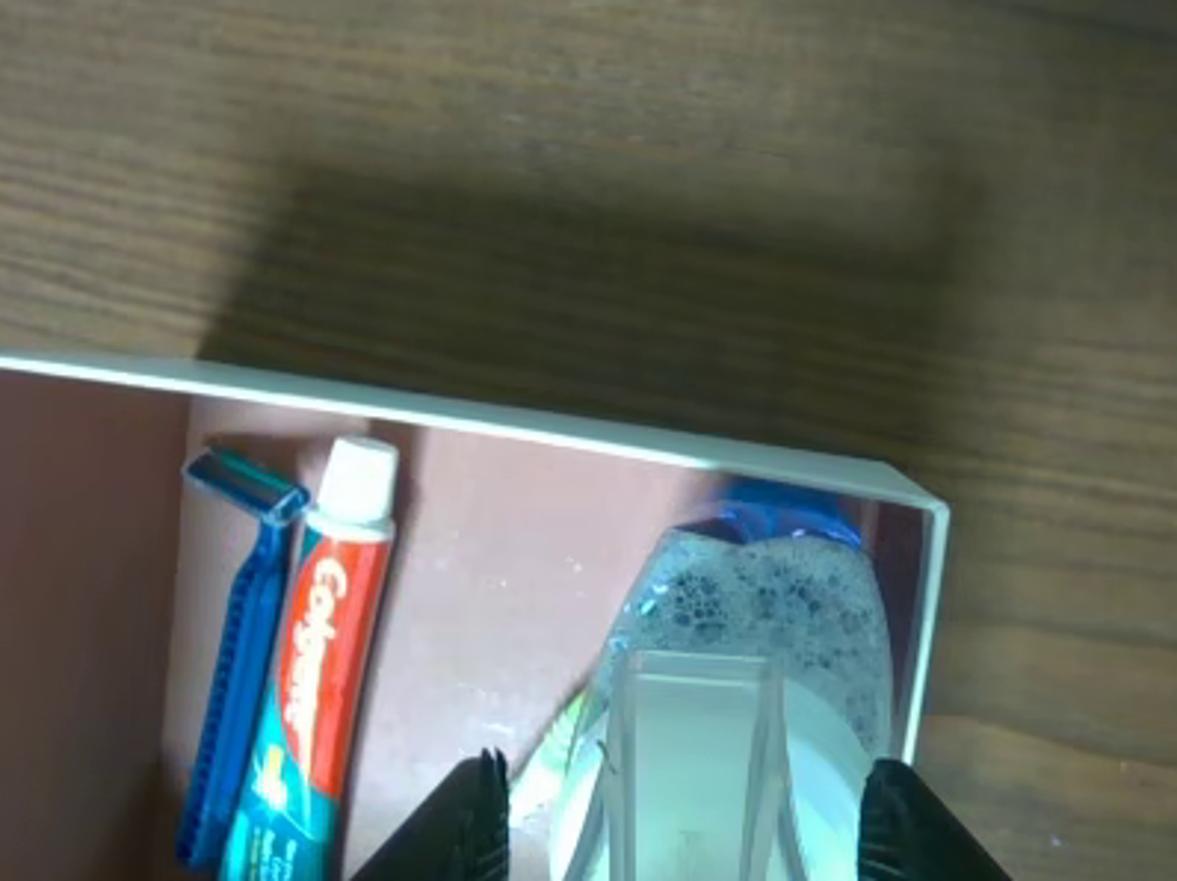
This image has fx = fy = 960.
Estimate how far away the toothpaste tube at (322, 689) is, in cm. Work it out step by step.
True span ≈ 2.2 cm
Endpoints: (271, 679), (358, 697)
Apparent span = √((358 - 271)² + (697 - 679)²) = 89 px
Distance = focal length · true span / apparent span = 960 · 2.2 / 89 = 23.7 cm
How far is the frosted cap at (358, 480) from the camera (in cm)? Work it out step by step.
True span ≈ 2.1 cm
Endpoints: (350, 520), (367, 439)
Apparent span = √((367 - 350)² + (520 - 439)²) = 83 px
Distance = focal length · true span / apparent span = 960 · 2.1 / 83 = 24.3 cm
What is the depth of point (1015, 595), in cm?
24.6
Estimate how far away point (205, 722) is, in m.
0.26
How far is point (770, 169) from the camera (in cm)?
24.1
